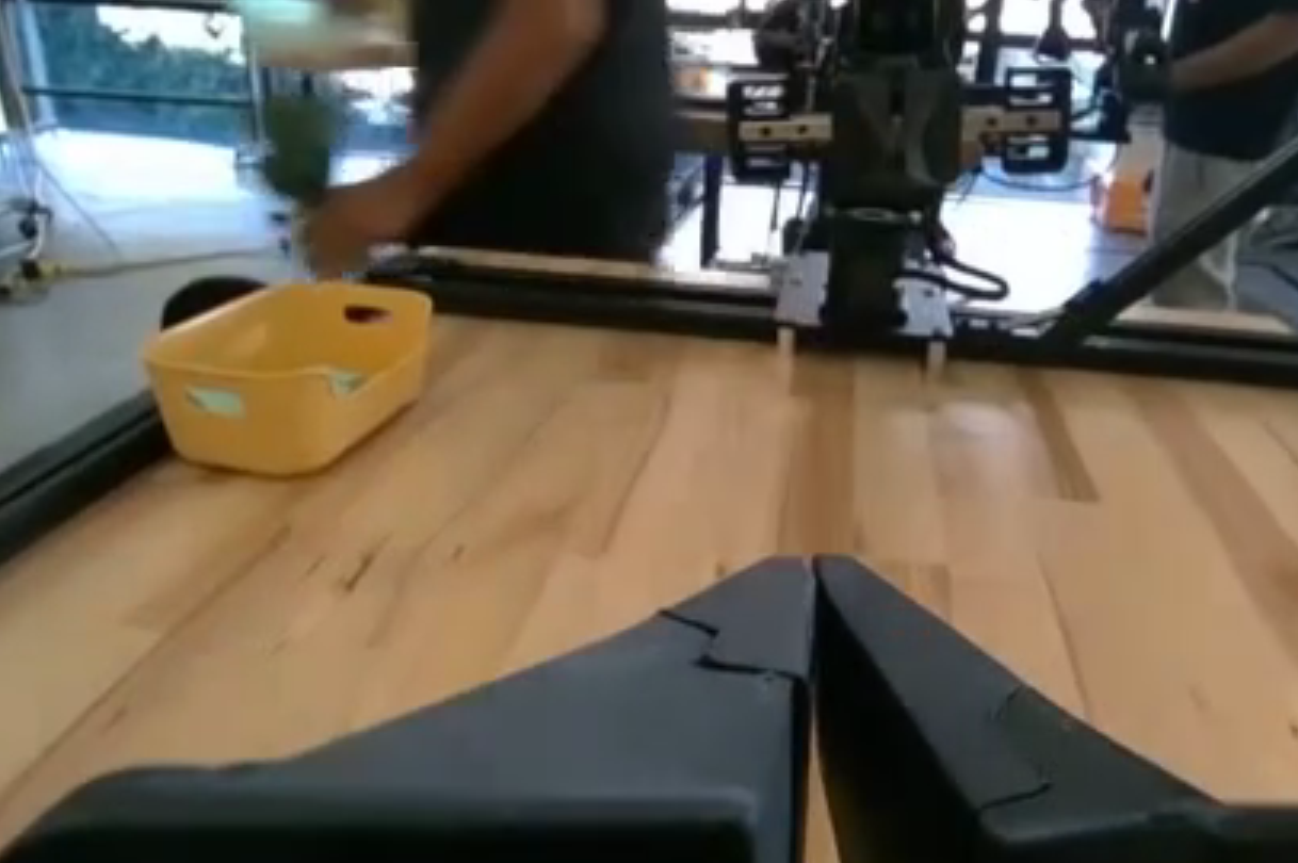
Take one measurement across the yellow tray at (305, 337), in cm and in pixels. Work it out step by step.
Physical size ≈ 15.5 cm
Edges: (163, 423), (427, 335)
Size in pixels = √((427 − 163)² + (423 − 335)²) = 278 px
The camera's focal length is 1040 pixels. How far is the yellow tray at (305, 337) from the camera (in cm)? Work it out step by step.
Depth = focal length × physical size ÷ size in pixels = 1040 × 15.5 ÷ 278 = 58.0 cm
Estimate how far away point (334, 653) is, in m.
0.395
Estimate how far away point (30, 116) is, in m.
4.302
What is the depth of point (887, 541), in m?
0.499
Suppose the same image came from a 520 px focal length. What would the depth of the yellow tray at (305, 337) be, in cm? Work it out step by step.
Depth = focal length × physical size ÷ size in pixels = 520 × 15.5 ÷ 278 = 29.0 cm
